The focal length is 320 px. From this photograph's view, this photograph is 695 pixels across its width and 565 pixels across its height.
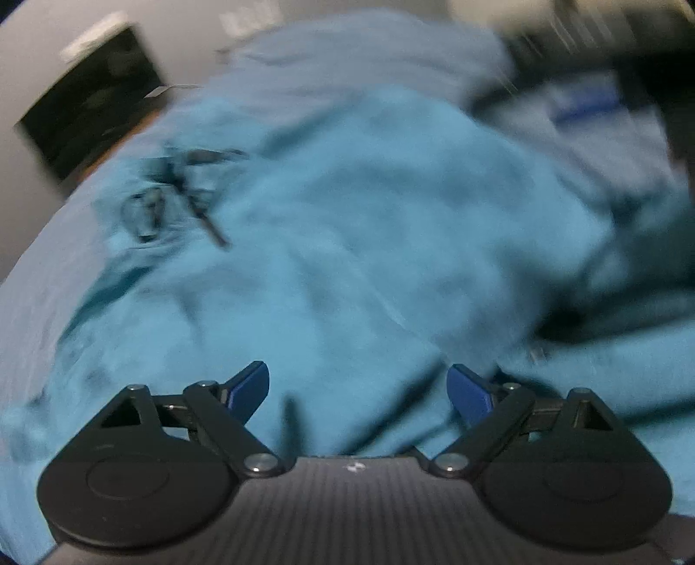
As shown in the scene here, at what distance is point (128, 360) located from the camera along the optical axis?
0.27m

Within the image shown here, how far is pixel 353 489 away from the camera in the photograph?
54 millimetres

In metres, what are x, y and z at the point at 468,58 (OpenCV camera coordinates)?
(0.229, -0.450, 0.475)

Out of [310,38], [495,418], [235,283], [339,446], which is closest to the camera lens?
[495,418]

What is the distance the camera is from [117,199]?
0.40 m

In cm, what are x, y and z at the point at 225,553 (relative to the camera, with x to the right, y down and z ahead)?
(-2.0, 4.2, 3.6)

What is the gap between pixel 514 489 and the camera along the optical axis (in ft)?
0.16

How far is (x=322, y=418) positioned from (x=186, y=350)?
14.2 centimetres

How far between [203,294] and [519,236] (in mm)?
301

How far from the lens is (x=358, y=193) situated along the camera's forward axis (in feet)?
1.10

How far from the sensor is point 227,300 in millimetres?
295

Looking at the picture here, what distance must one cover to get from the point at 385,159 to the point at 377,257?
0.455 feet

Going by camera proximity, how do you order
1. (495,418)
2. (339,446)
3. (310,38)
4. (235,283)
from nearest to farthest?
(495,418) < (339,446) < (235,283) < (310,38)

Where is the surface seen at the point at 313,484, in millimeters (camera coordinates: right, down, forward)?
(-7, 38, 55)

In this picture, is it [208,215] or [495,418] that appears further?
[208,215]

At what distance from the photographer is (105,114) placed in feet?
4.34

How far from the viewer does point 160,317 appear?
0.967 feet

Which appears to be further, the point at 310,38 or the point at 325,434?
the point at 310,38

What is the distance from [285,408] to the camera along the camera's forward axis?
8.74 inches

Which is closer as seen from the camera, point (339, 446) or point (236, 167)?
point (339, 446)

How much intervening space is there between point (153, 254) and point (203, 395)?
1.096 feet

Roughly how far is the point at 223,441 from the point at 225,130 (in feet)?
1.60

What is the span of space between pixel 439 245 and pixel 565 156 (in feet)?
0.66
